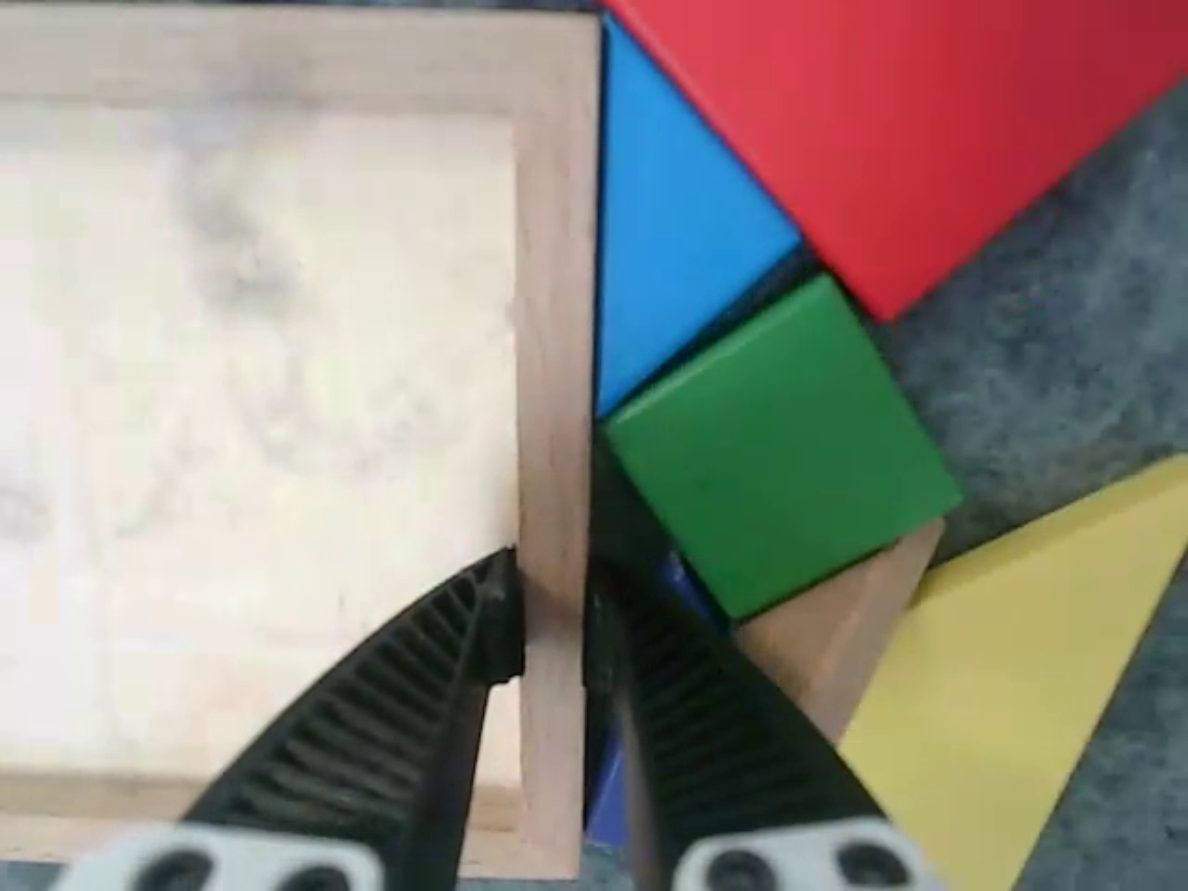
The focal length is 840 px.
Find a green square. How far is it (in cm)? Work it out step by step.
Location: (782, 455)
Edge pixels: (712, 347), (845, 566)
Apparent size = √((845 - 712)² + (566 - 347)²) = 256 px
Real size ≈ 3.8 cm
Depth = focal length × real size / apparent size = 840 × 3.8 / 256 = 12.5 cm
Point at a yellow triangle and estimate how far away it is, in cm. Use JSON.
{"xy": [988, 695], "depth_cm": 13.3}
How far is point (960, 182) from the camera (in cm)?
10.6
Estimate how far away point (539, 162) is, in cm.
10.8
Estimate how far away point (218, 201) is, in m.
0.118
